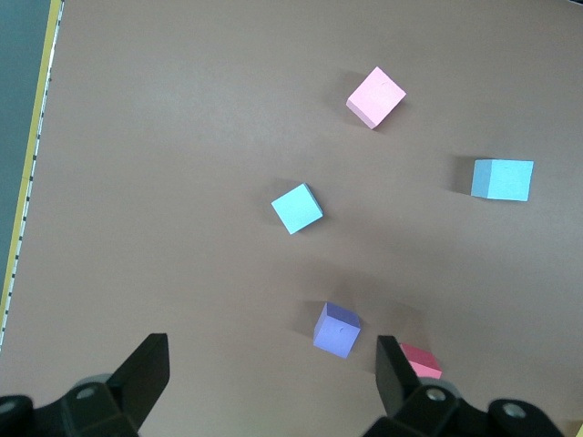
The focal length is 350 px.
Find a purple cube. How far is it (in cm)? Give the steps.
Position in the image: (337, 330)
Opposite edges: (328, 350), (345, 309)
Apparent span = √((345 − 328)² + (350 − 309)²) = 44 px
Actual span ≈ 7.7 cm
Depth = focal length × actual span ÷ apparent span = 350 × 7.7 ÷ 44 = 61.2 cm
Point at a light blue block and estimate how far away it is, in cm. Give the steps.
Position in the image: (298, 209)
Opposite edges: (280, 219), (315, 198)
Apparent span = √((315 − 280)² + (219 − 198)²) = 41 px
Actual span ≈ 6.4 cm
Depth = focal length × actual span ÷ apparent span = 350 × 6.4 ÷ 41 = 54.6 cm
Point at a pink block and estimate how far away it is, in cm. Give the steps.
Position in the image: (377, 95)
Opposite edges: (358, 115), (391, 80)
Apparent span = √((391 − 358)² + (115 − 80)²) = 48 px
Actual span ≈ 6.8 cm
Depth = focal length × actual span ÷ apparent span = 350 × 6.8 ÷ 48 = 49.6 cm
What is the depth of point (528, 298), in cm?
61.2
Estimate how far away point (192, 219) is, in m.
0.638
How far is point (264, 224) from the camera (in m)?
0.629
